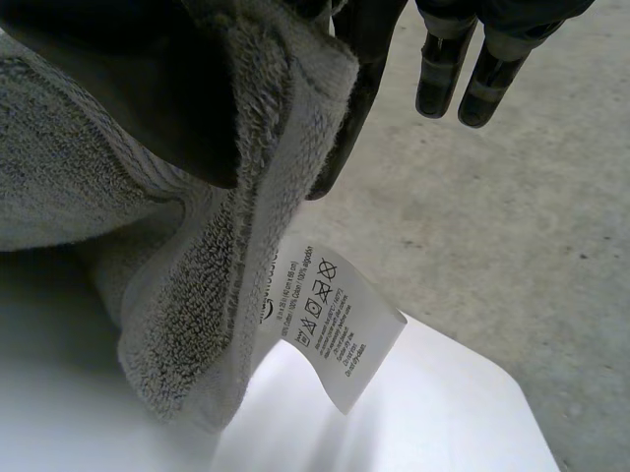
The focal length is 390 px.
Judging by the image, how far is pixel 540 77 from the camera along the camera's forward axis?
0.557m

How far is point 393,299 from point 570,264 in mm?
269

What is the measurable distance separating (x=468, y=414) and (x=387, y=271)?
262 mm

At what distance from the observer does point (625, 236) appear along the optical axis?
21.61 inches

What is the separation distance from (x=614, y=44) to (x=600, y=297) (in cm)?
35.6

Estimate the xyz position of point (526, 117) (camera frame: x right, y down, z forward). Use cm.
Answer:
(31.6, -17.1, 56.8)

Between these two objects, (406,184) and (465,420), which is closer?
(465,420)

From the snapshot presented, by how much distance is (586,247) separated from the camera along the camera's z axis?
1.851 feet

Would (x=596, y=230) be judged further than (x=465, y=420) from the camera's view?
Yes

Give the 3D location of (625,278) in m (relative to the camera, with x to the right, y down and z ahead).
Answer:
(0.453, 0.066, 0.555)

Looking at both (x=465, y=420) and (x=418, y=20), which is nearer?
(x=465, y=420)

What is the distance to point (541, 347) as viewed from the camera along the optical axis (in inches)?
23.50

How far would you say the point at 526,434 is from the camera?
44.5cm

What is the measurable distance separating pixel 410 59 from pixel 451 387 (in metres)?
0.480

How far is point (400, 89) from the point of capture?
61.3 centimetres

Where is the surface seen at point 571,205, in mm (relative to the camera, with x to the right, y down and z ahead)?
(381, -41, 564)

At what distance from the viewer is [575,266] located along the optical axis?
571mm

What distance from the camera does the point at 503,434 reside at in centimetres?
42.6

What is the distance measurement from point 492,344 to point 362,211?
298 mm

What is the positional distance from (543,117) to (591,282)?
0.253 metres

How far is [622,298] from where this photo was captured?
1.832 feet
